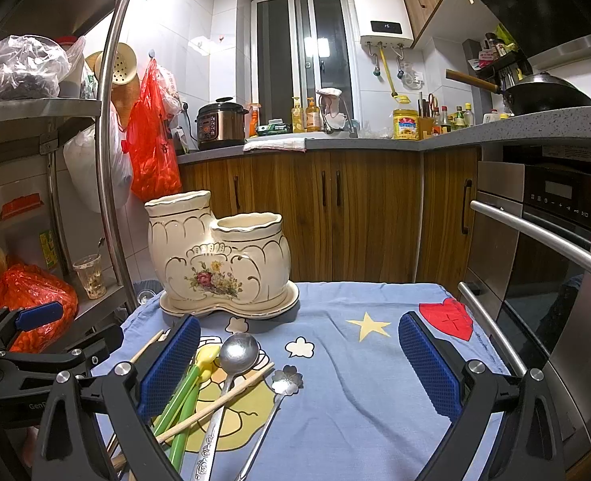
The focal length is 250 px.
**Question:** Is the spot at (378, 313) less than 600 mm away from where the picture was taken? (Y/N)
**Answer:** Y

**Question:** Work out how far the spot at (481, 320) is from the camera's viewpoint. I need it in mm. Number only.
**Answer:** 407

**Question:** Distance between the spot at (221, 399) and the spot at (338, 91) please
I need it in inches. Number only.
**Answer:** 57

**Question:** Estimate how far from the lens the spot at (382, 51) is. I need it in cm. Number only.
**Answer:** 118

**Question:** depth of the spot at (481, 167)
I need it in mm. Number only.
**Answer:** 457

